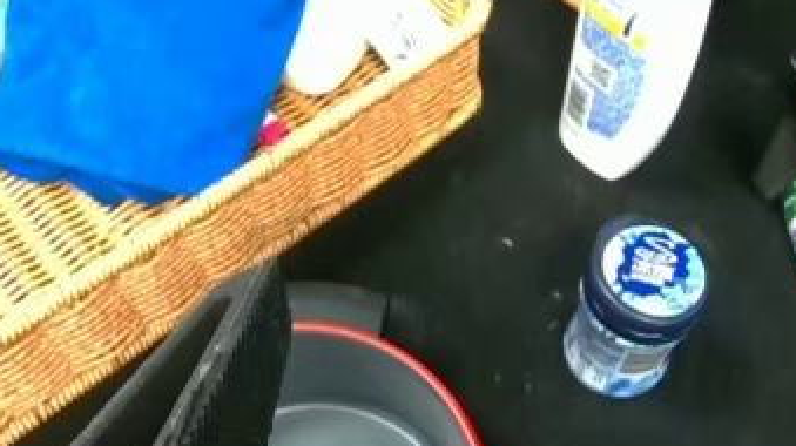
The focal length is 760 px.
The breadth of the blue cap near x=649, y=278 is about 1.7 inches.
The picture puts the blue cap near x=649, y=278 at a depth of 11.3 inches.
